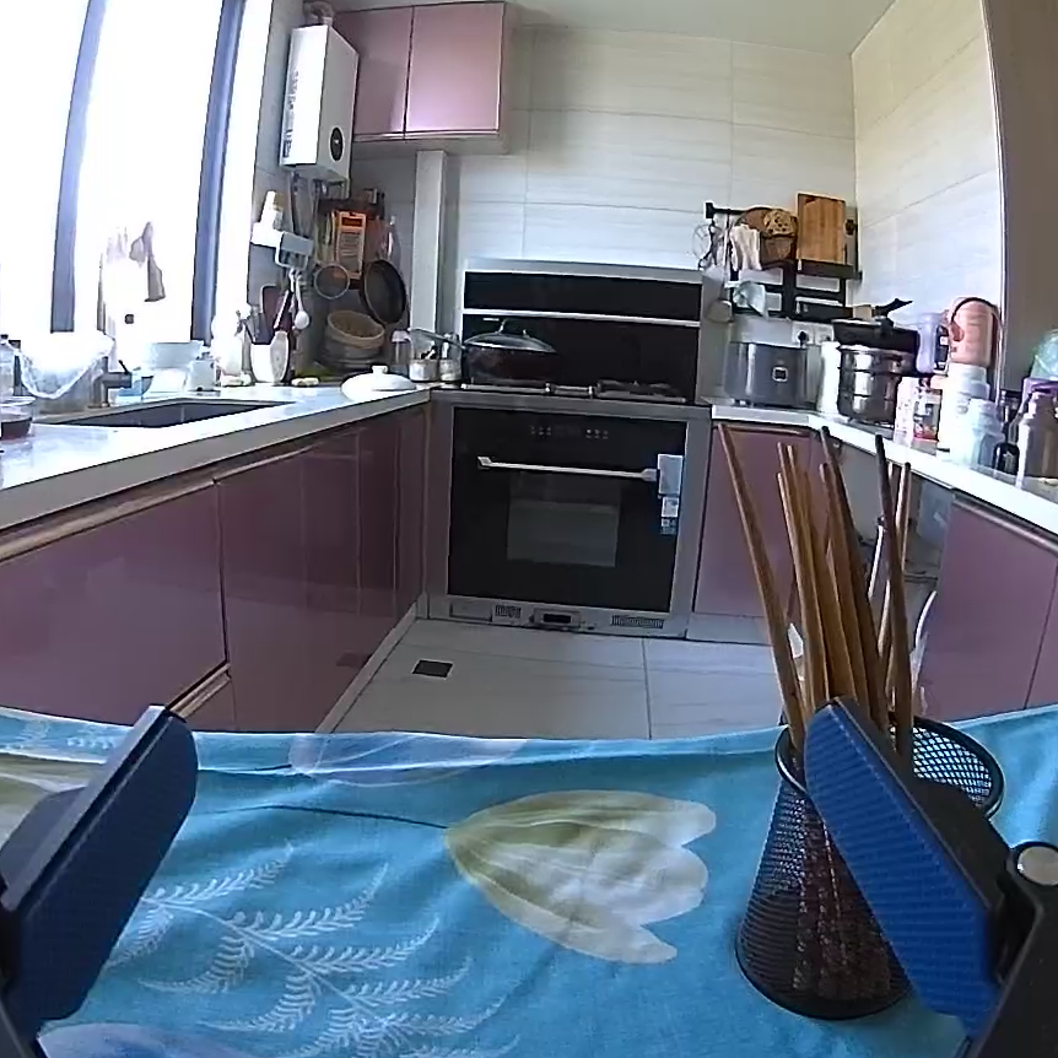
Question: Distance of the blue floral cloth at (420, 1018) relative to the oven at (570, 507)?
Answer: approximately 227 cm

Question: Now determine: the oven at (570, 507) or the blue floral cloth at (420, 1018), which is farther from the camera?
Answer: the oven

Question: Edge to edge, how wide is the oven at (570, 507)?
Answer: approximately 88 cm

